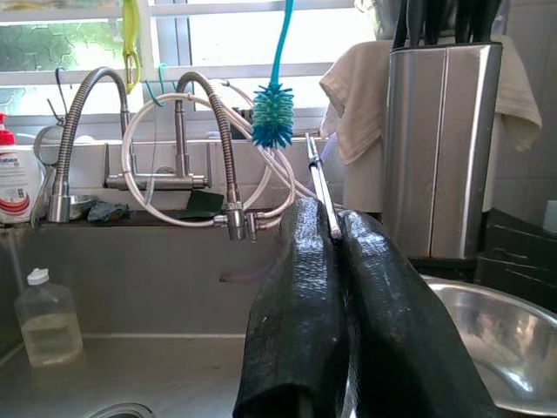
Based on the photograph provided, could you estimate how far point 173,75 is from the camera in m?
0.61

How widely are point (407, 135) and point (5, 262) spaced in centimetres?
67.2

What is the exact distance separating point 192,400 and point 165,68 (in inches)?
21.02

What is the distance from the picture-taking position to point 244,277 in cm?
61.5

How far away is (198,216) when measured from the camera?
0.59 metres

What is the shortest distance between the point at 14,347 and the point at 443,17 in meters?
0.82

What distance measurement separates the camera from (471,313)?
0.783 ft

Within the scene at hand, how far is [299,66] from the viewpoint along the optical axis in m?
0.61

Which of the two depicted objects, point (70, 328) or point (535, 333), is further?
point (70, 328)

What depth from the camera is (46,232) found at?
1.984 feet

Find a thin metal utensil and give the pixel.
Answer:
(321, 186)

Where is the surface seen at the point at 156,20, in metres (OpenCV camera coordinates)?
(-0.214, -0.319, 0.614)

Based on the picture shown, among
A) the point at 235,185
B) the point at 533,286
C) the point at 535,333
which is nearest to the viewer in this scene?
the point at 535,333

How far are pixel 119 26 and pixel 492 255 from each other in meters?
0.69

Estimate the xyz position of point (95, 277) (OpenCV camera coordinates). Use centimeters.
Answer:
(-32.6, 13.2, 62.2)

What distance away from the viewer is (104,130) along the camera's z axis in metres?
0.71

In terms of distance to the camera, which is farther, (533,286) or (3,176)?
(3,176)

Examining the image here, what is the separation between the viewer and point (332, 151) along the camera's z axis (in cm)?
59.6
